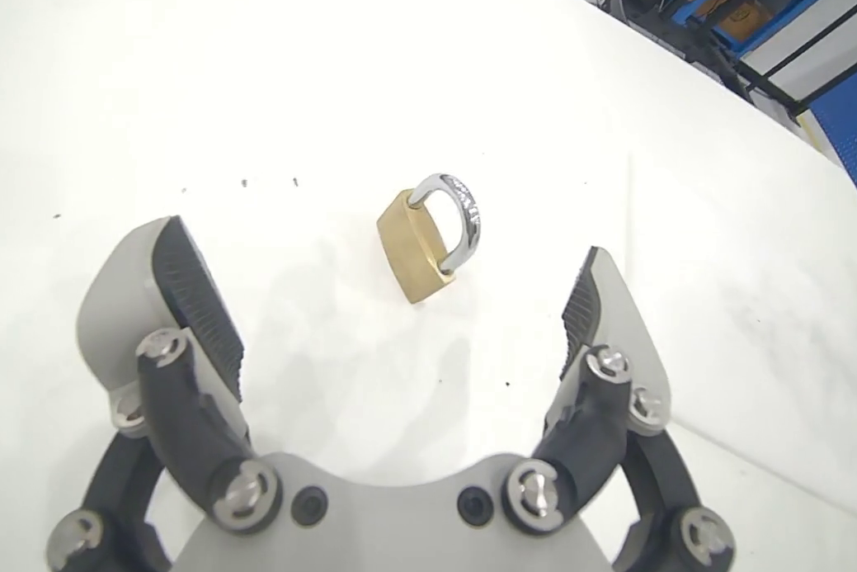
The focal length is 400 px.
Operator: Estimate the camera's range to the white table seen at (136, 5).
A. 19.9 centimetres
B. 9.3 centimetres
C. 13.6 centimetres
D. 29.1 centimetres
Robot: A. 19.9 centimetres
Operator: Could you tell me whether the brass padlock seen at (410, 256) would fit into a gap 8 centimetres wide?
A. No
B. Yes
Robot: B. Yes
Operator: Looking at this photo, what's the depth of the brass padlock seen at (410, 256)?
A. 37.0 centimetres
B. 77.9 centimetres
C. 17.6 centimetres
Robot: C. 17.6 centimetres
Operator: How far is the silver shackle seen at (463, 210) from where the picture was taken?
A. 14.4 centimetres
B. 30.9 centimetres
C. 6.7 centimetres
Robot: A. 14.4 centimetres
